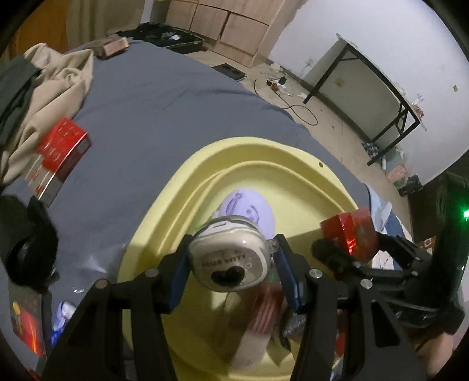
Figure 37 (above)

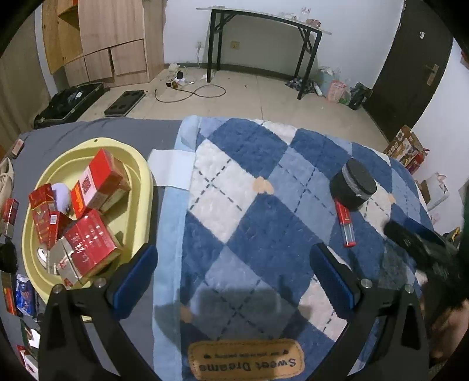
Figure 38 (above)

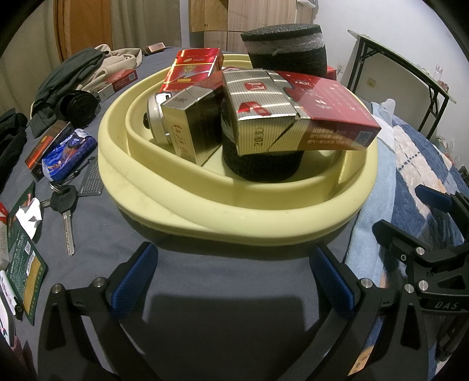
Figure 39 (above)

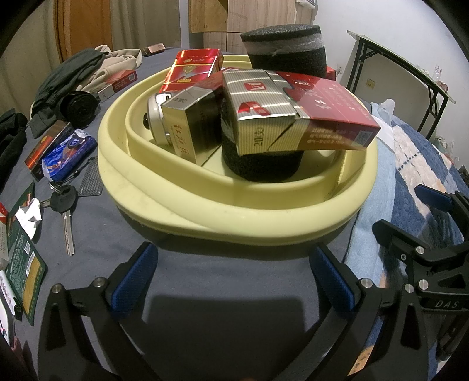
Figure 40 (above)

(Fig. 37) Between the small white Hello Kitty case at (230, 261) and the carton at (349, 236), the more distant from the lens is the carton.
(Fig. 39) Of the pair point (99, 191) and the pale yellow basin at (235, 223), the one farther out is point (99, 191).
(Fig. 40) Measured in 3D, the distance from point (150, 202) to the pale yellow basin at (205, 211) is 0.03 m.
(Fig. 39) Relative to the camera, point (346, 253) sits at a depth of 0.10 m.
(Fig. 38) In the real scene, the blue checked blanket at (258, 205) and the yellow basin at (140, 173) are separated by 0.16 m, point to point.
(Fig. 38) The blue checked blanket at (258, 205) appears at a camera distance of 0.24 m.
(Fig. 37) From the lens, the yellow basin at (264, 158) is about 0.18 m away.
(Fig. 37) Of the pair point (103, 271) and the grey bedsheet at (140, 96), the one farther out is the grey bedsheet at (140, 96).
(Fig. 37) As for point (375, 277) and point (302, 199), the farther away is point (302, 199).
